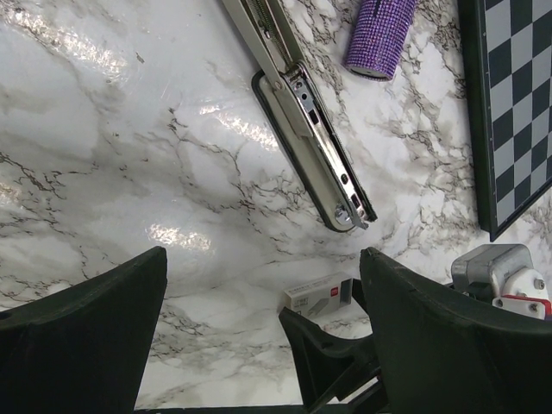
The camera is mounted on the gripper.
Euclidean distance to the small labelled box located at (x=319, y=297) from fingertips = 7 inches
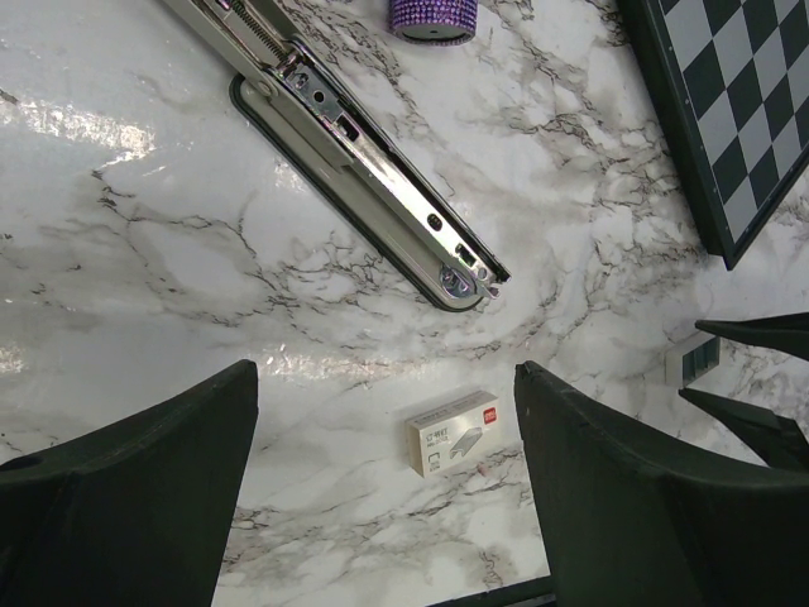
Euclidean distance to the small white staple box located at (x=450, y=435) from fingertips = 5 inches
